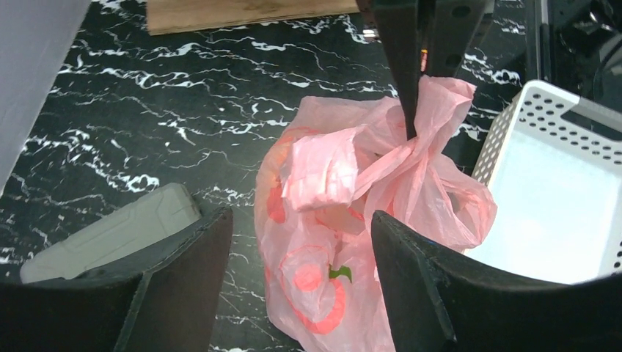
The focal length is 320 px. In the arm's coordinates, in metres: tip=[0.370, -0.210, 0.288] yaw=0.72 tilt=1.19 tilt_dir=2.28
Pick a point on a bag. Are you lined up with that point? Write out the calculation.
Bag: pixel (342, 170)
Spot straight below the gripper: (297, 247)
Offset right in the image ≈ 0.020 m
Offset up in the image ≈ 0.023 m
Image right, in the arm's axes = (cos(yaw), sin(yaw)) = (cos(0.72), sin(0.72)) = (0.752, 0.659)
Image up, in the arm's axes = (-sin(yaw), cos(yaw)) = (-0.659, 0.752)
Move = offset right × image right + offset up × image up = 0.020 × (0.752, 0.659) + 0.023 × (-0.659, 0.752) = (0.000, 0.030) m
Target = tip + move = (0.370, -0.210) + (0.000, 0.030) = (0.370, -0.180) m
Distance to move = √(0.000² + 0.030²) = 0.030 m
Lined up (within 0.02 m)? 0.030 ≥ 0.02, so no
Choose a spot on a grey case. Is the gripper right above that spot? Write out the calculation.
Grey case: pixel (158, 215)
Spot straight below the gripper: (297, 247)
Offset right in the image ≈ -0.160 m
Offset up in the image ≈ 0.042 m
Image right, in the arm's axes = (cos(yaw), sin(yaw)) = (cos(0.72), sin(0.72)) = (0.752, 0.659)
Image up, in the arm's axes = (-sin(yaw), cos(yaw)) = (-0.659, 0.752)
Move = offset right × image right + offset up × image up = -0.160 × (0.752, 0.659) + 0.042 × (-0.659, 0.752) = (-0.148, -0.074) m
Target = tip + move = (0.370, -0.210) + (-0.148, -0.074) = (0.222, -0.284) m
Distance to move = √((-0.148)² + (-0.074)²) = 0.165 m
Lined up (within 0.02 m)? 0.165 ≥ 0.02, so no
